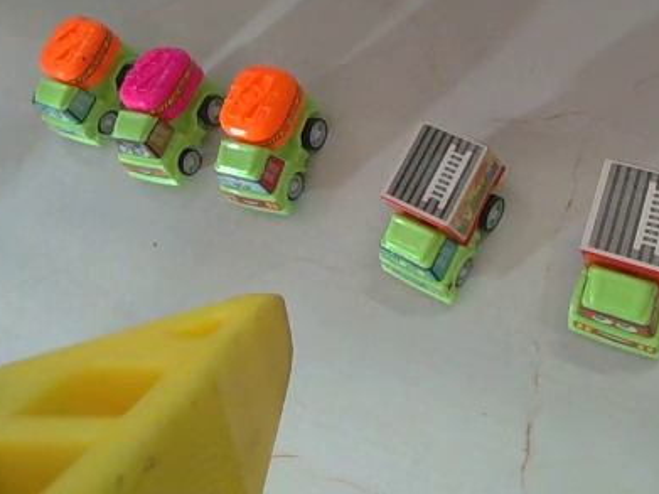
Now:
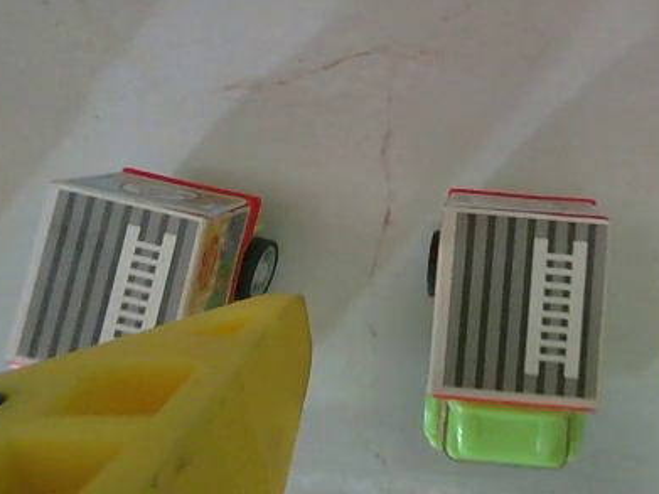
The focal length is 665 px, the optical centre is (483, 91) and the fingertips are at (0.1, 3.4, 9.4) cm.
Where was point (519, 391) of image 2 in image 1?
[628, 257]
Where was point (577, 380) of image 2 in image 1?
out of view
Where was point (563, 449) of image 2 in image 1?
[649, 309]
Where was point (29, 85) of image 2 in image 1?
[396, 104]
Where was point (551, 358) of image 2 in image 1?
[648, 243]
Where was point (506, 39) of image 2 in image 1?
[657, 118]
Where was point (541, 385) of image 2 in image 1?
[641, 256]
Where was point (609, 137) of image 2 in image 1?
out of view
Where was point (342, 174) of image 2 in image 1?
[549, 175]
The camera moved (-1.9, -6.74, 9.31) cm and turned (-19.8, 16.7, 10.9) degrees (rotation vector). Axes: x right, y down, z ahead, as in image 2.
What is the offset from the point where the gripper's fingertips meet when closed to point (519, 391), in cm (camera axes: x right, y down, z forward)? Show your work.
In image 1: (628, 257)
Lens distortion: small
With the camera's turn undone = (628, 257) rotated by (19.8, -16.7, -10.9) degrees = (436, 12)
Disparity in y = 12 - 391 = -379 px
Pixels from centre = 12 - 91 = -79 px
Depth = (focal length * move down - pixels from centre * move ahead) / disparity = (665 * (-6.74) - (-79) * 9.31) / (-379) = (-4482.1 - (-735.49)) / (-379) = -3746.61 / (-379) = 9.9 cm
Right of the camera = (x - centre x) * depth / focal length = (519 - 483) * 9.9 / 665 = 0.5 cm
Down from the camera = (y - centre y) * depth / focal length = (391 - 91) * 9.9 / 665 = 4.5 cm
From the fingertips = (right, down, depth) - fingertips = (0.5, 4.5, 9.9) - (0.1, 3.4, 9.4) = (0.4, 1.1, 0.5) cm
Between the fingers? maybe
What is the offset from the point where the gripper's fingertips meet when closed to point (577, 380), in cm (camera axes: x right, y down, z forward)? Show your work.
In image 1: out of view, so can't triangulate
Estimated depth ~ 9.8 cm
Right of the camera = (x - centre x) * depth / focal length = (577 - 483) * 9.8 / 665 = 1.4 cm
Down from the camera = (y - centre y) * depth / focal length = (380 - 91) * 9.8 / 665 = 4.3 cm
From the fingertips = (right, down, depth) - fingertips = (1.4, 4.3, 9.8) - (0.1, 3.4, 9.4) = (1.3, 0.9, 0.4) cm
Between the fingers? maybe
